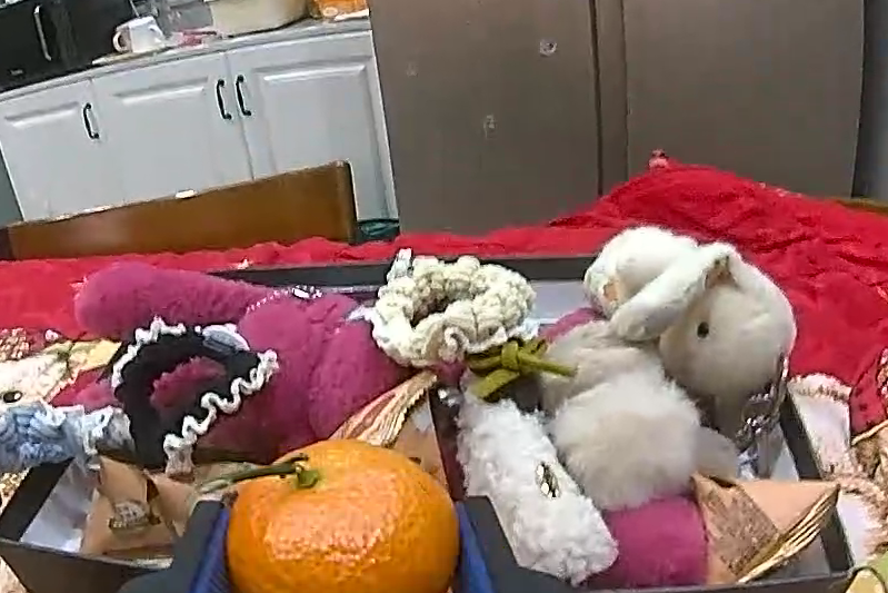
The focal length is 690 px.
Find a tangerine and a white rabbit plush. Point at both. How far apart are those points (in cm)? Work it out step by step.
Tangerine: at (347, 545), depth ≈ 9.9 cm
White rabbit plush: at (717, 319), depth ≈ 23.4 cm
Difference across the image ≈ 14.7 cm
Depth difference = 23.4 − 9.9 = 13.5 cm
Distance = √(difference across the image² + depth difference²) = √(14.7² + 13.5²) = 20.0 cm
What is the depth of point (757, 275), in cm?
23.2
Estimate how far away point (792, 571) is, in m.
0.171
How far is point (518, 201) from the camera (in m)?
1.219
